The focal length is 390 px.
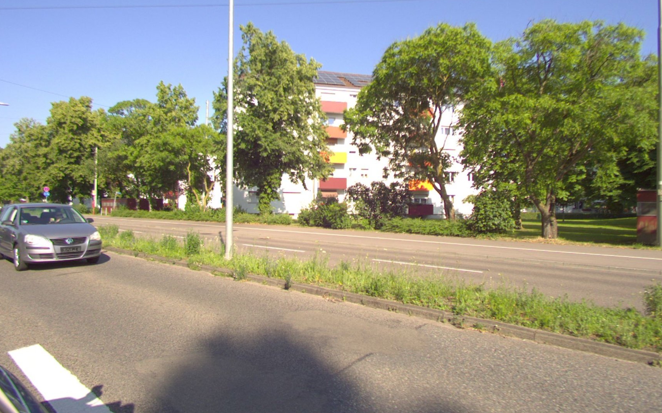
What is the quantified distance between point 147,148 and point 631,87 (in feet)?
123

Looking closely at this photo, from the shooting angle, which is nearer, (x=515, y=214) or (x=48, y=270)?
(x=48, y=270)

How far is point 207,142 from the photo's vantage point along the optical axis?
3162 centimetres

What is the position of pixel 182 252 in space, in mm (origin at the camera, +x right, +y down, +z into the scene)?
(-3627, 1099, 9366)

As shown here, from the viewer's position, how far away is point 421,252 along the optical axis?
40.5 ft

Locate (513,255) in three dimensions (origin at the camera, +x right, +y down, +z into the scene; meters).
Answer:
(5.33, 1.38, 11.52)

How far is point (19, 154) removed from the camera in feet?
232

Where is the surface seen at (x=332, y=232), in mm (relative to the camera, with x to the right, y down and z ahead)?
(96, 1241, 18849)

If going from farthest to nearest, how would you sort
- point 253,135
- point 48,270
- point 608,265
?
point 253,135
point 608,265
point 48,270

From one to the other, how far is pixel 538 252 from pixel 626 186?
18461 millimetres

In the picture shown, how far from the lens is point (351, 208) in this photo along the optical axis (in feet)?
73.2

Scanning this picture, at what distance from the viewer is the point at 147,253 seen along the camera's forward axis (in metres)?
9.85

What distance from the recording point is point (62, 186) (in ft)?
214

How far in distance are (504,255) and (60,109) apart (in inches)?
2693

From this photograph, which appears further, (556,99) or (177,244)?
(556,99)

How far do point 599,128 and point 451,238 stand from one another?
6384 mm

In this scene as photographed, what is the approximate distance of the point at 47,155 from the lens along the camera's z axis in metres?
55.8

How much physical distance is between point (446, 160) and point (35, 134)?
7215 centimetres

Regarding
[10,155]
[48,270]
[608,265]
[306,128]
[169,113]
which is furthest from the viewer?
[10,155]

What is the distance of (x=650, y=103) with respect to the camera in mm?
13980

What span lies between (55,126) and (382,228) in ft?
199

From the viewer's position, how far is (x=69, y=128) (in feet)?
179
